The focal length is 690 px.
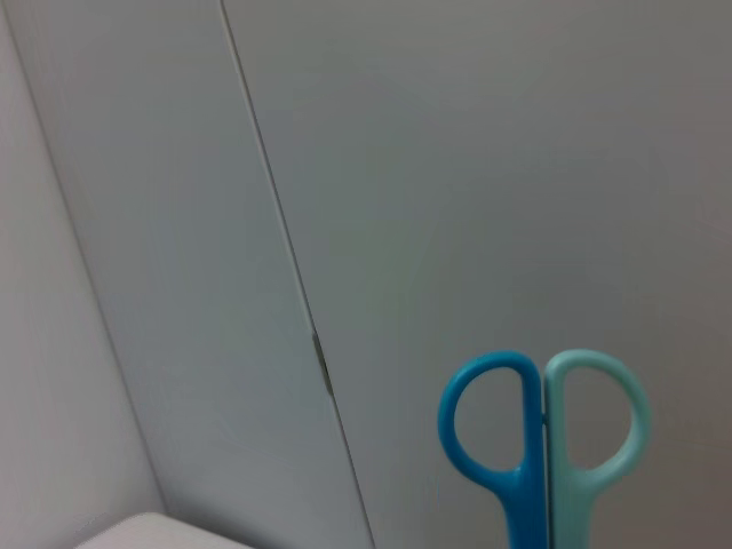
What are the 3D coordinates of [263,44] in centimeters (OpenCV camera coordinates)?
(-6.8, -14.2, 42.8)

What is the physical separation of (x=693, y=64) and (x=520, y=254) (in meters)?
0.11

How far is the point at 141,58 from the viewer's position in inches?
21.47

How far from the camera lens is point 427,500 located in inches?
17.72

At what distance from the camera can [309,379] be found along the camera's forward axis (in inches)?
20.09

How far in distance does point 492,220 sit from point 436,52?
3.36 inches

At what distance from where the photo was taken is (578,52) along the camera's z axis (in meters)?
0.28

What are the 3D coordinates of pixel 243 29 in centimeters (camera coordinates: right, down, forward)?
(-8.2, -15.5, 43.9)

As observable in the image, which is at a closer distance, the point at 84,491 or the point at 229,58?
the point at 229,58

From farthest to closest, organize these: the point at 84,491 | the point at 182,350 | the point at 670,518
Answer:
the point at 84,491 > the point at 182,350 > the point at 670,518

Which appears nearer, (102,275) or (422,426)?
(422,426)

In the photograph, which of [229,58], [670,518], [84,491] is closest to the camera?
[670,518]

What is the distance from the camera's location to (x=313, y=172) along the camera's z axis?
16.98 inches

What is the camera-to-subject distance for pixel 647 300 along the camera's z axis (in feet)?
0.97

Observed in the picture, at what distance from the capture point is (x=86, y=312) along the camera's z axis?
0.78m

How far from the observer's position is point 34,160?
2.459ft

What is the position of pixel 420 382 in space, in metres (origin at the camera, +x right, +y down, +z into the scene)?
(0.028, 0.065, 0.420)

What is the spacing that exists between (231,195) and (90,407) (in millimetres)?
401

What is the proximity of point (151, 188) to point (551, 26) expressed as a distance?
412 millimetres

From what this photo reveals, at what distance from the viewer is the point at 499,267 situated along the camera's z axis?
347mm

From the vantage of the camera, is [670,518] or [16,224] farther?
[16,224]

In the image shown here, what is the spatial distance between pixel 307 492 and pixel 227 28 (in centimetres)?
35.8

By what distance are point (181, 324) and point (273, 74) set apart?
0.30 metres
